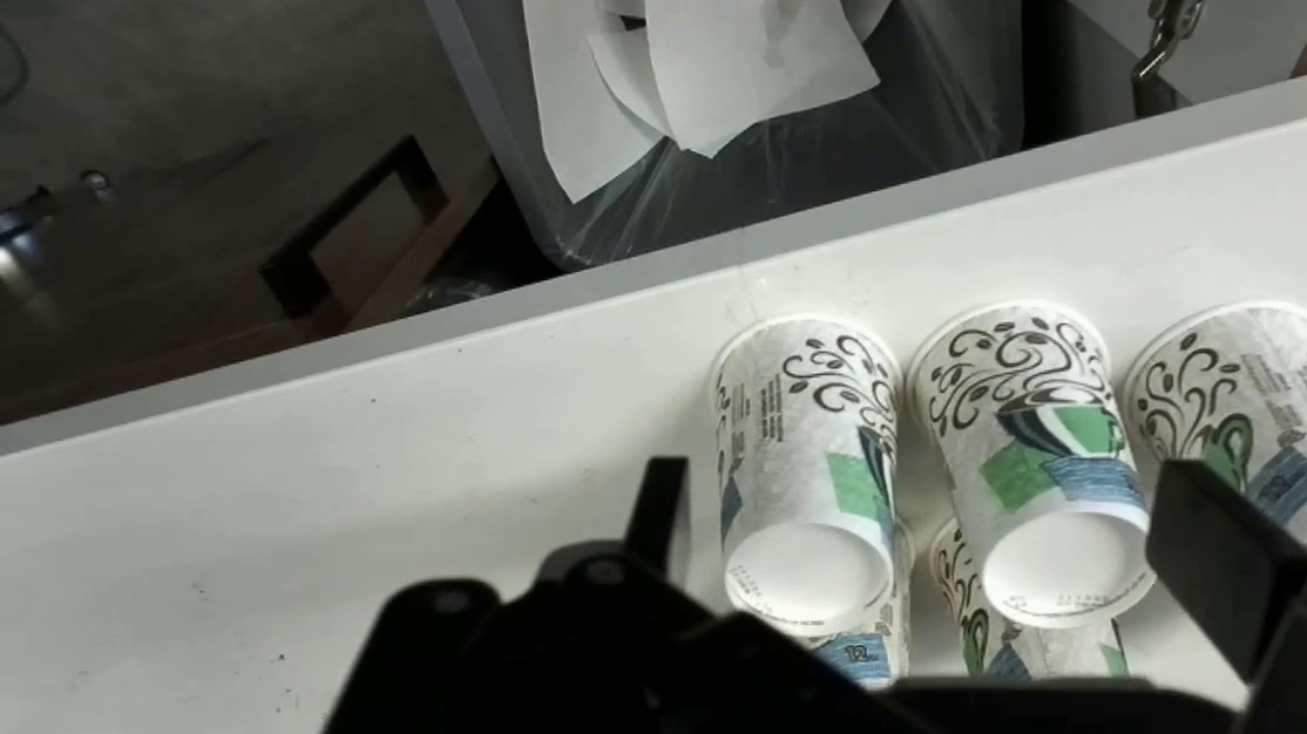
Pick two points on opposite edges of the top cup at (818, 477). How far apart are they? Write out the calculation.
Actual size ≈ 6.5 cm
Opposite edges: (718, 477), (892, 477)
Size in pixels = 892 - 718 = 174 px
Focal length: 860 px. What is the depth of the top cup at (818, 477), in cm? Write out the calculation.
Depth = focal length * actual size / size in pixels = 860 * 6.5 / 174 = 32.1 cm
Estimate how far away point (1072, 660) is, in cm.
36.2
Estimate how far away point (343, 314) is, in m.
0.475
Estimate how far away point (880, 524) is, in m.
0.299
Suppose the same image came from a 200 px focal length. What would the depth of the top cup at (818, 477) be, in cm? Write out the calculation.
Depth = focal length * actual size / size in pixels = 200 * 6.5 / 174 = 7.5 cm
